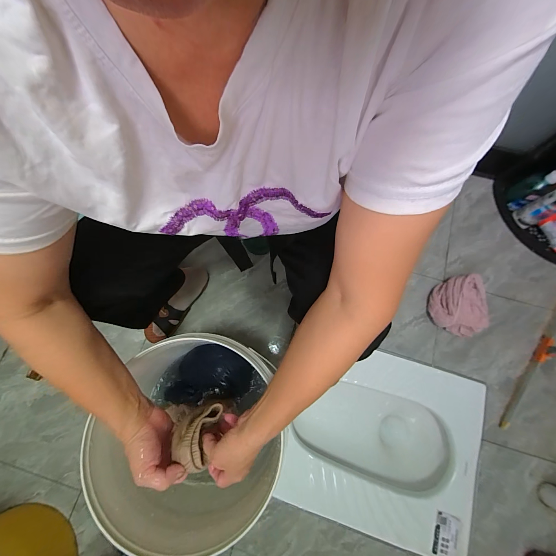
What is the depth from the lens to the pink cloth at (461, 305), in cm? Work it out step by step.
Opposite edges: (462, 275), (462, 337)
Physical size across the line of sight ≈ 17.6 cm
Apparent size = 337 - 275 = 62 px
Focal length ≈ 250 px
Distance = focal length * physical size / apparent size = 250 * 17.6 / 62 = 71.0 cm
